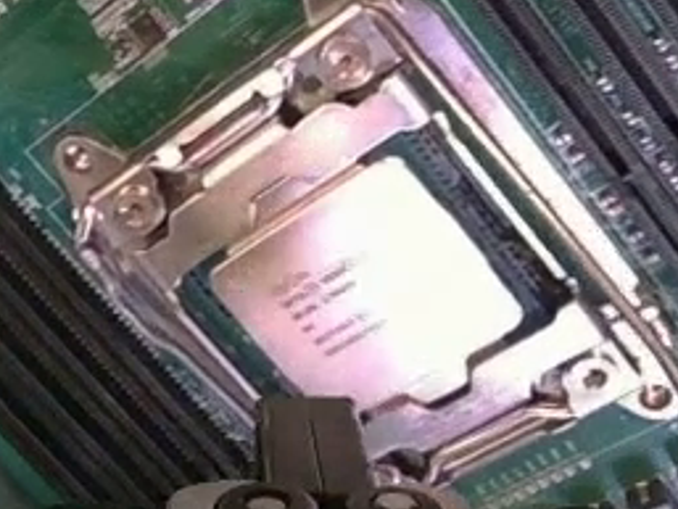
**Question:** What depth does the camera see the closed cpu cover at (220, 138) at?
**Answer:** 169 mm

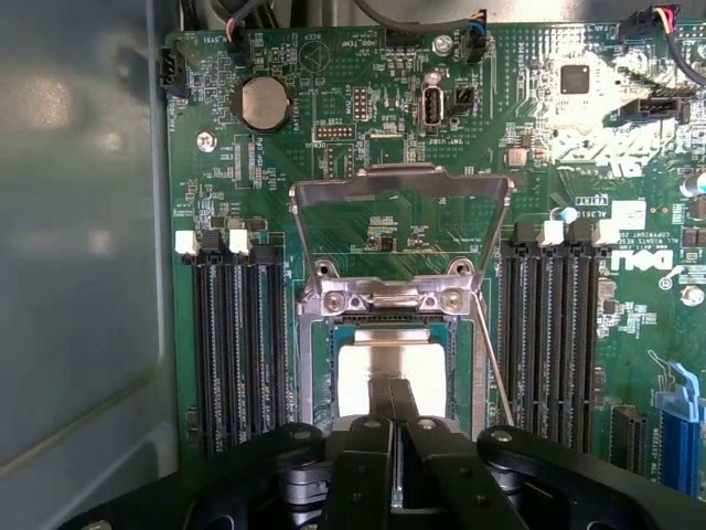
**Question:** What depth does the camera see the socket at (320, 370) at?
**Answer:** 176 mm

